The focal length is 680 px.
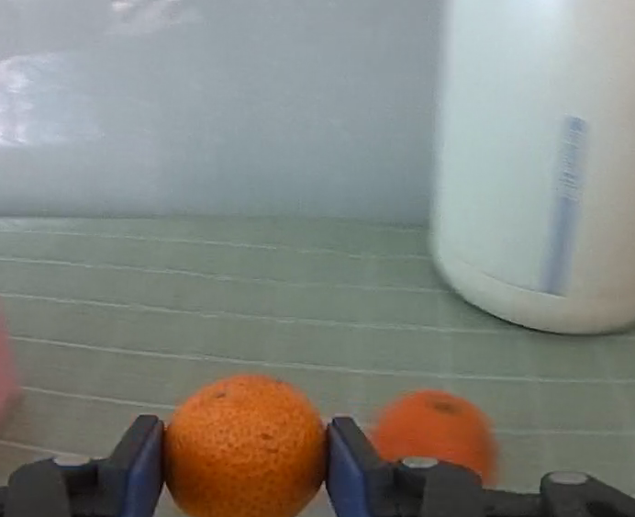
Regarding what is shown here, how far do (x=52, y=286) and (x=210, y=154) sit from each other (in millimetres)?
141

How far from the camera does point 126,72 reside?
42.1cm

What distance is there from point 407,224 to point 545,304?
0.134 metres

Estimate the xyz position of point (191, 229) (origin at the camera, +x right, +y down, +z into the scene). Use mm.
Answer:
(-76, -18, 408)

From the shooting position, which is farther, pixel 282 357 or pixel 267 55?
pixel 267 55

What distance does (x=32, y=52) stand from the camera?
423mm

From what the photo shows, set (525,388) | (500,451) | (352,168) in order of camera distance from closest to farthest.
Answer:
1. (500,451)
2. (525,388)
3. (352,168)

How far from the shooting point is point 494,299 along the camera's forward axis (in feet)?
1.017

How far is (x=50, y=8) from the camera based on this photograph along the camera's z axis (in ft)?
1.336

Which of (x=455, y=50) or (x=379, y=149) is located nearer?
(x=455, y=50)

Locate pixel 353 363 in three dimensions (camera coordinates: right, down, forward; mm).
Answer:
(16, 45, 292)

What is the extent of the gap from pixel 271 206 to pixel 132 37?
142 millimetres

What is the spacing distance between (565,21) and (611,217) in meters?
0.084

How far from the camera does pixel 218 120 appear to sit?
0.428m

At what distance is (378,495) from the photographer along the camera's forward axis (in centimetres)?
9.7

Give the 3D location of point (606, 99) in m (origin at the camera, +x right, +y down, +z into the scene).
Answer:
(0.118, -0.064, 0.255)

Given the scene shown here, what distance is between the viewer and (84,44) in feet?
1.366

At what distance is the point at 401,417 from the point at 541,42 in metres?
0.158

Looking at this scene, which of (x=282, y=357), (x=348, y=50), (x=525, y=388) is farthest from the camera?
(x=348, y=50)

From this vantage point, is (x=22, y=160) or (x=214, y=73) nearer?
(x=214, y=73)

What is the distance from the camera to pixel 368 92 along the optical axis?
40.7 cm

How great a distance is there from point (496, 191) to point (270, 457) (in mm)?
205

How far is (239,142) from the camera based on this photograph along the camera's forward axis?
1.420ft
